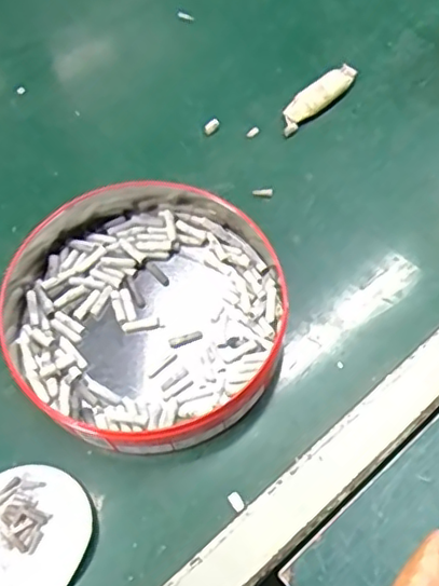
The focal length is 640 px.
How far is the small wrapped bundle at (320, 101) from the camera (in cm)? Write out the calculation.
Edge pixels: (283, 128), (357, 71)
True span ≈ 10.7 cm
Span in pixels = √((357 - 283)² + (128 - 71)²) = 93 px
Depth = focal length × true span / span in pixels = 640 × 10.7 / 93 = 73.6 cm
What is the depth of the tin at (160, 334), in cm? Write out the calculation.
Edge pixels: (0, 318), (288, 318)
True span ≈ 28.2 cm
Span in pixels = 288 - 0 = 288 px
Depth = focal length × true span / span in pixels = 640 × 28.2 / 288 = 62.7 cm
